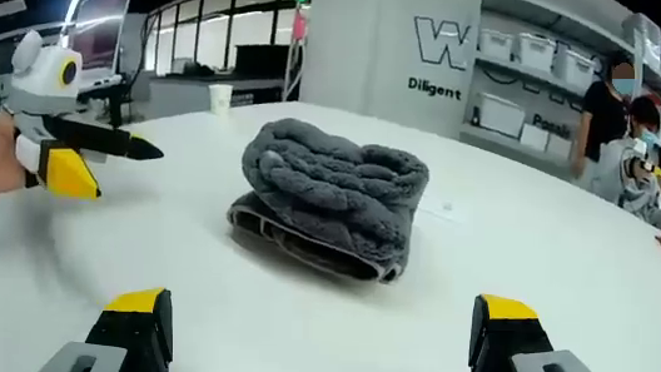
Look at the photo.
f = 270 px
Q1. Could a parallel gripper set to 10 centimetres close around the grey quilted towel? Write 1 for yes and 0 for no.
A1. 0

